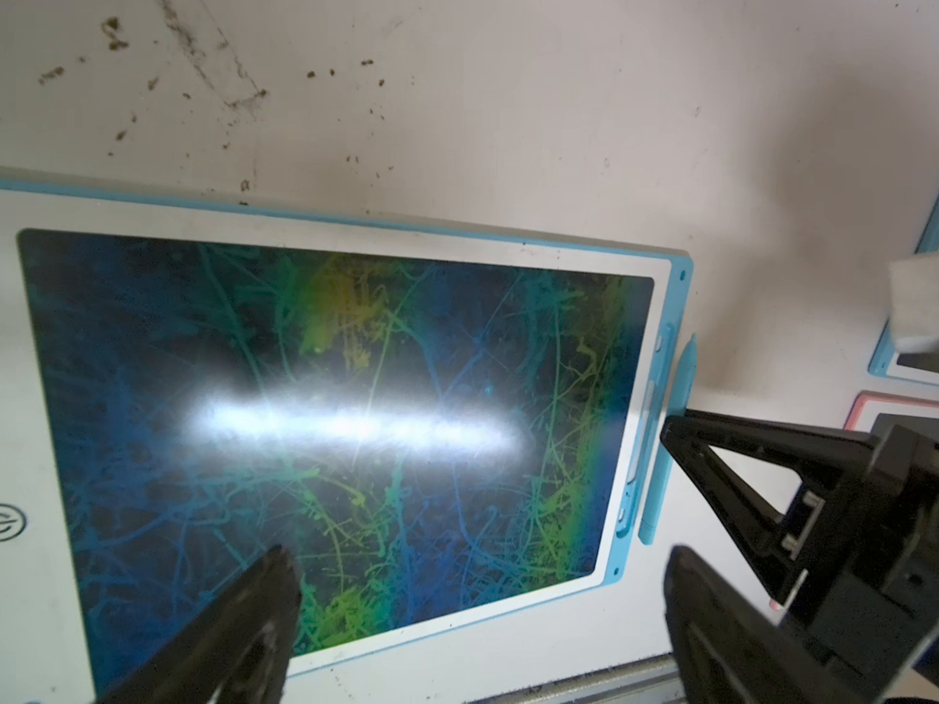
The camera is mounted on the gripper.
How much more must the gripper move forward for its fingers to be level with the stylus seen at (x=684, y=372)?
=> About 0.132 metres, forward only.
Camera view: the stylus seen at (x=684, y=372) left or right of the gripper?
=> Right, I think.
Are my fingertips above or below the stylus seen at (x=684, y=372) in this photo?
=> In the photo, the fingertips are below the stylus seen at (x=684, y=372).
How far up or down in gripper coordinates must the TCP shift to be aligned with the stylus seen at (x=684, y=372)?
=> The gripper should go 0.032 metres down.
